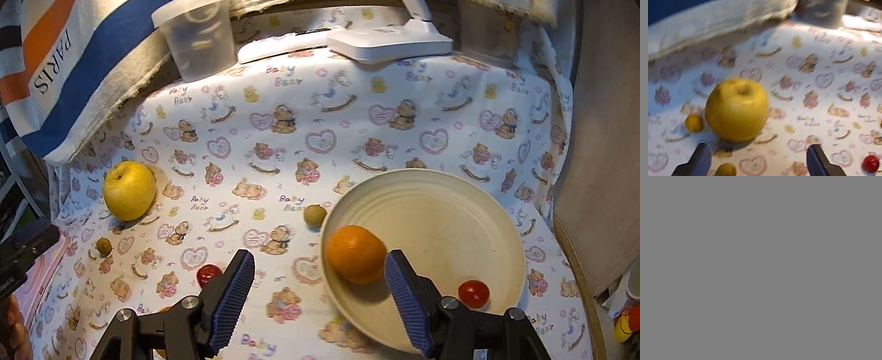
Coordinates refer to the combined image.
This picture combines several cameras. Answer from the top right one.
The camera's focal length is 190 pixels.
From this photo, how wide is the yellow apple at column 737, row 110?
8.4 centimetres

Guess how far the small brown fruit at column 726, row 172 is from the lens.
19.8 centimetres

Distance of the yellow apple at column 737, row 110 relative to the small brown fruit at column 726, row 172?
7.6 centimetres

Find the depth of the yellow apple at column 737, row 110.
22.4 centimetres

